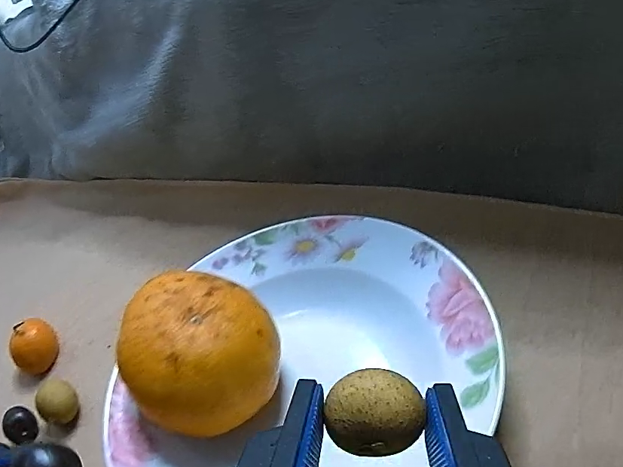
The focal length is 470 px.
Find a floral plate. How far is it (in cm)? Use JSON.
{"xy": [355, 294], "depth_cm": 22.8}
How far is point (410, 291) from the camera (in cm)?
21.3
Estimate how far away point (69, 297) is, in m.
0.295
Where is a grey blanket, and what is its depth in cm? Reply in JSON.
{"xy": [614, 45], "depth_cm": 16.4}
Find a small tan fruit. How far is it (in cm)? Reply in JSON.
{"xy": [371, 409], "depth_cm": 11.3}
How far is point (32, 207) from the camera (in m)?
0.407
